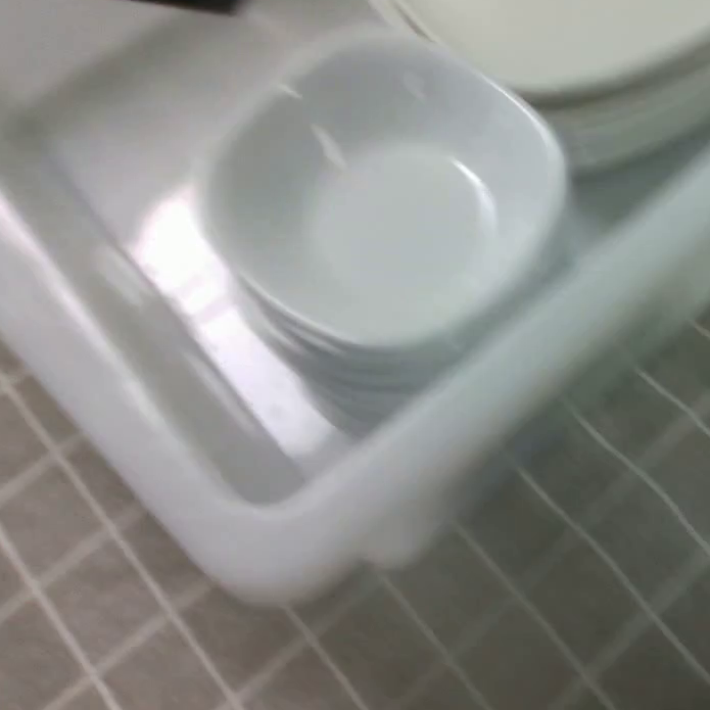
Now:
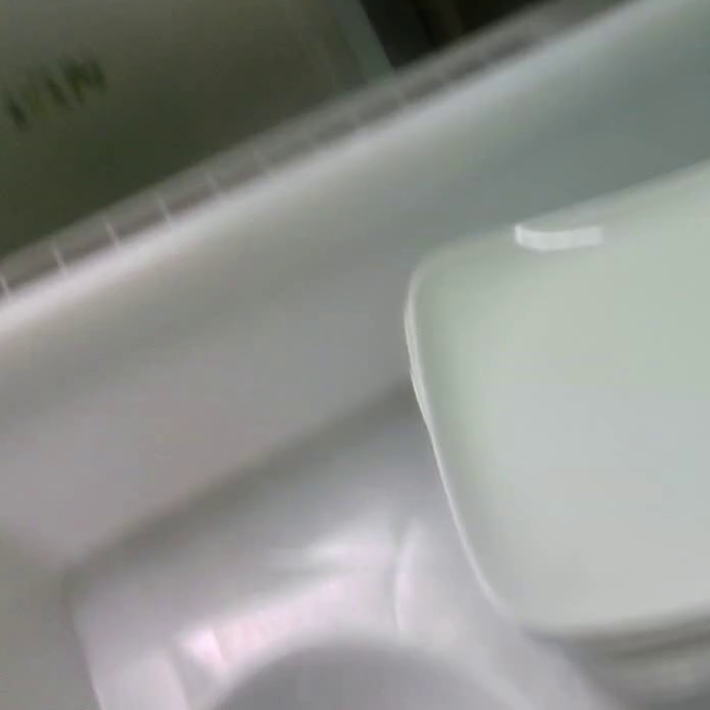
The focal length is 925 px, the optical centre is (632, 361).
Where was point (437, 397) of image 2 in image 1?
out of view
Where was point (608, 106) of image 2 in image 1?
out of view
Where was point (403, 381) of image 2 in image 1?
out of view
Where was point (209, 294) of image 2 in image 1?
out of view
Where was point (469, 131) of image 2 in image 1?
out of view
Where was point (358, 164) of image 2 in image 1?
out of view
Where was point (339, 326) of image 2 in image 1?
out of view
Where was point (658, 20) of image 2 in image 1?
out of view
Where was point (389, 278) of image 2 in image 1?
out of view
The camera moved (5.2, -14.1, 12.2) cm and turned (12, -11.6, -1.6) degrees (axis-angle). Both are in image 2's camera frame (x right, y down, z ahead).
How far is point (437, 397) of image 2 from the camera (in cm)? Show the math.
In image 1: out of view, so can't triangulate
Depth: about 40.4 cm
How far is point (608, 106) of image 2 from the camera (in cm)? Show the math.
In image 1: out of view, so can't triangulate
Depth: about 48.7 cm
